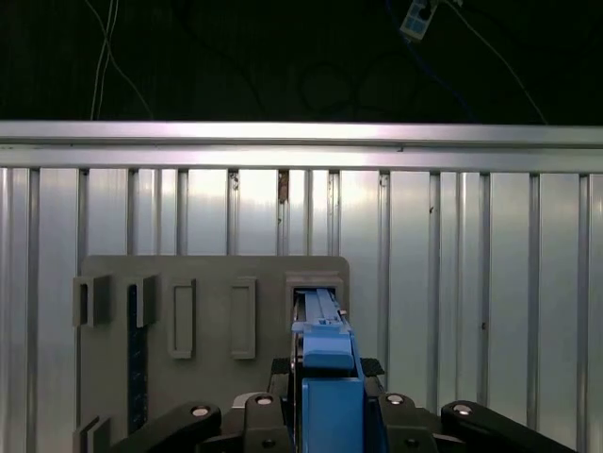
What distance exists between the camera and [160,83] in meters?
1.15

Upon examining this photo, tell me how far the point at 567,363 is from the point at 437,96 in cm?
100.2

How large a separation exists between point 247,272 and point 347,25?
1090mm

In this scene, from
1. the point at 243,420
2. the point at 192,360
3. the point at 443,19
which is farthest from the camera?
the point at 443,19

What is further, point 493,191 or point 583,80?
point 583,80

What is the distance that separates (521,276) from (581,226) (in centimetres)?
6.5

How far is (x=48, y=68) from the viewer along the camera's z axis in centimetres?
115.5

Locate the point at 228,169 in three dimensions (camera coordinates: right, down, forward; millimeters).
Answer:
(-56, -49, 299)

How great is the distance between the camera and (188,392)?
287mm

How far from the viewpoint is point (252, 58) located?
1142 millimetres

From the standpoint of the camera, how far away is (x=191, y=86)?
3.763 ft

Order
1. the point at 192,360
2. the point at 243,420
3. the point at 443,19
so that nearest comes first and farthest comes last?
the point at 243,420
the point at 192,360
the point at 443,19

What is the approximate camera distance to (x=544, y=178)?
29.6 centimetres

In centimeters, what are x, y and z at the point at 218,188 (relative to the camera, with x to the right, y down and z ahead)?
(-6.4, -3.4, 29.7)

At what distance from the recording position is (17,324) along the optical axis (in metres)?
0.30

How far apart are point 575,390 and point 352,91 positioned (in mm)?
1006

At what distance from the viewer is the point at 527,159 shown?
295 millimetres

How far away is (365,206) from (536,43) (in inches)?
47.48

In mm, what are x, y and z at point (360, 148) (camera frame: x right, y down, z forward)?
(49, -65, 298)

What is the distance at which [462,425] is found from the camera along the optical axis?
0.341 feet

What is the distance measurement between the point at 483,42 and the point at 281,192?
1147 mm

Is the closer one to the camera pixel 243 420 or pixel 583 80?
pixel 243 420

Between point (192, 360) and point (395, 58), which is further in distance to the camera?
point (395, 58)
